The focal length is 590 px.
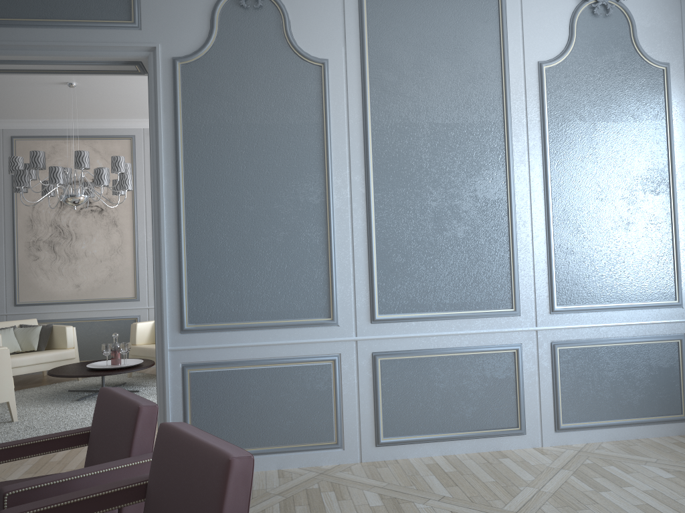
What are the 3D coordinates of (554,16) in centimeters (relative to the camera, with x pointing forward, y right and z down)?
(342, 122, -133)

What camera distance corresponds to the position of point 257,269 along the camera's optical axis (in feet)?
10.3

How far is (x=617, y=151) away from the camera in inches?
135

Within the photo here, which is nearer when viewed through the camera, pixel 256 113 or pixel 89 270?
pixel 256 113

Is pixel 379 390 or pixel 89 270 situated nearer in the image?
pixel 379 390

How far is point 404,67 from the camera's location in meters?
3.28

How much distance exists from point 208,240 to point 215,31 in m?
1.11

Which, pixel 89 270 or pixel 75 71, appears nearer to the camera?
pixel 75 71

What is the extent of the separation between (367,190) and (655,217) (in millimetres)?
1714

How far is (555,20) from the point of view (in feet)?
11.2

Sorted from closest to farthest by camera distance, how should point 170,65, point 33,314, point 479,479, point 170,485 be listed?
point 170,485 → point 479,479 → point 170,65 → point 33,314

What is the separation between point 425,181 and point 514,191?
52 cm

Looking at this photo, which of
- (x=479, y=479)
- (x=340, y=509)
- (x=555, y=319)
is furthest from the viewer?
(x=555, y=319)

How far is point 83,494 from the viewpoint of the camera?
63.6 inches

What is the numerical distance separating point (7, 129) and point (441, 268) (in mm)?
5404

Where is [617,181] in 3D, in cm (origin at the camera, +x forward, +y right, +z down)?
(344, 159, -38)

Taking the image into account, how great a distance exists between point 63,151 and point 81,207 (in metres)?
0.64

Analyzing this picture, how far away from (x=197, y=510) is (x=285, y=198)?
1.95m

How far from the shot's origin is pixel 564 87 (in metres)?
3.41

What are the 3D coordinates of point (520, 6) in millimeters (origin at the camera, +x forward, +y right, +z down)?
(3396, 1021, -1375)

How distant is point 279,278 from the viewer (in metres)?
3.15

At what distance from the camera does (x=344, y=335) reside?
3.18m

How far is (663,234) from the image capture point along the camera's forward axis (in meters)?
3.46
